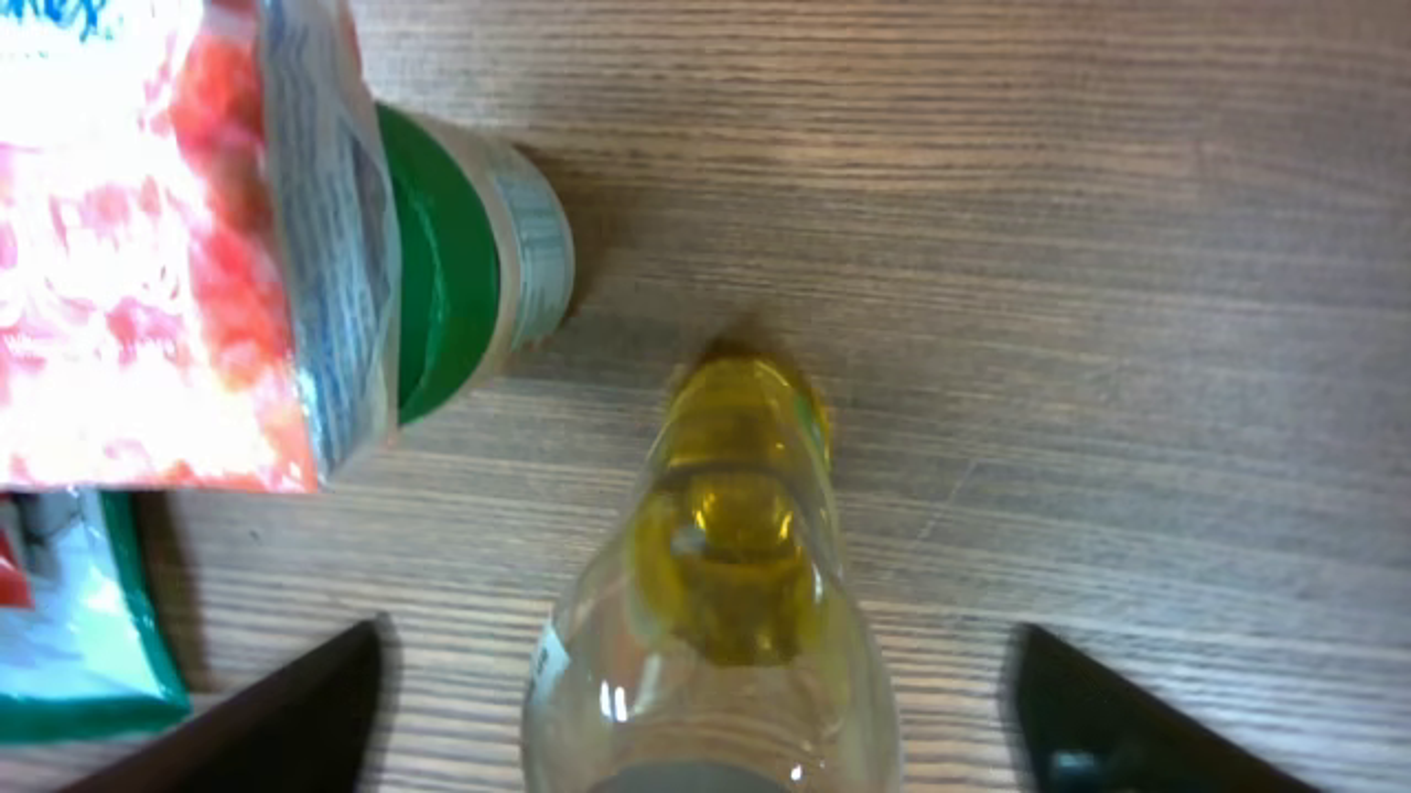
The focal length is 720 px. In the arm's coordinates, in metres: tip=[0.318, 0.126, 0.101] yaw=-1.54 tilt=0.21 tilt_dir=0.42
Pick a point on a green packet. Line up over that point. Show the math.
Green packet: pixel (91, 683)
Where the gripper would land: (732, 426)
Error right in the image ~ -0.216 m
Error up in the image ~ -0.097 m
Image right, in the arm's axes = (cos(yaw), sin(yaw)) = (cos(-1.54), sin(-1.54)) = (0.031, -1.000)
Image up, in the arm's axes = (-sin(yaw), cos(yaw)) = (1.000, 0.031)
Move = error right * image right + error up * image up = -0.216 * (0.031, -1.000) + (-0.097) * (1.000, 0.031) = (-0.104, 0.213) m
Target = tip + move = (0.318, 0.126) + (-0.104, 0.213) = (0.214, 0.339) m
Distance to move = sqrt((-0.104)**2 + 0.213**2) = 0.237 m
Lined up before moving (within 0.02 m)? 0.237 >= 0.02, so no
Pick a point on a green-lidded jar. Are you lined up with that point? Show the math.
Green-lidded jar: pixel (488, 241)
Where the gripper would land: (732, 426)
Error right in the image ~ -0.044 m
Error up in the image ~ 0.052 m
Image right, in the arm's axes = (cos(yaw), sin(yaw)) = (cos(-1.54), sin(-1.54)) = (0.031, -1.000)
Image up, in the arm's axes = (-sin(yaw), cos(yaw)) = (1.000, 0.031)
Move = error right * image right + error up * image up = -0.044 * (0.031, -1.000) + 0.052 * (1.000, 0.031) = (0.051, 0.046) m
Target = tip + move = (0.318, 0.126) + (0.051, 0.046) = (0.369, 0.172) m
Distance to move = sqrt(0.051**2 + 0.046**2) = 0.069 m
Lined up (within 0.02 m)? 0.069 >= 0.02, so no
